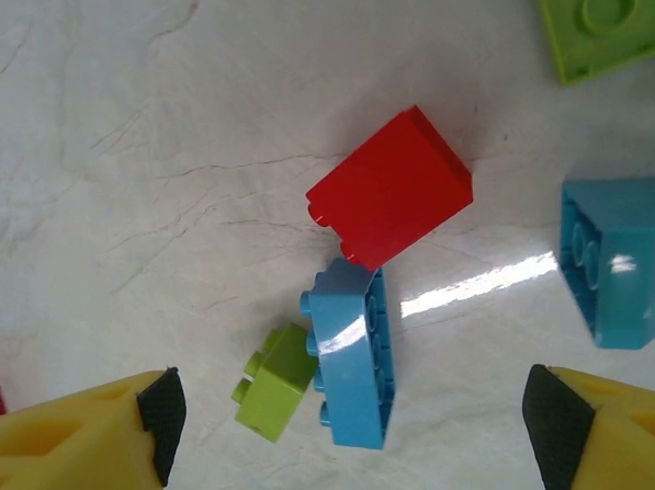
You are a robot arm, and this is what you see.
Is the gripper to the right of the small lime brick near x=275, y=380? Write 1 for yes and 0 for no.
1
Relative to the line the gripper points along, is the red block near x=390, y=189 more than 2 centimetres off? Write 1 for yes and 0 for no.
1
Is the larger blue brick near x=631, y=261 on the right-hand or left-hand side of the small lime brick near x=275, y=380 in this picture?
right
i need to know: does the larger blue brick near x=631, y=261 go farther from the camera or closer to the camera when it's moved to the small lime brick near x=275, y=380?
farther
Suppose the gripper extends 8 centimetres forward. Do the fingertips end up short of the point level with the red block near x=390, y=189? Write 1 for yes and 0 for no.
0
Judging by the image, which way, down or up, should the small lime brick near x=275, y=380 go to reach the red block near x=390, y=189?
up
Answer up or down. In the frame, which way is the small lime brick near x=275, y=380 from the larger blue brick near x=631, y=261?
down
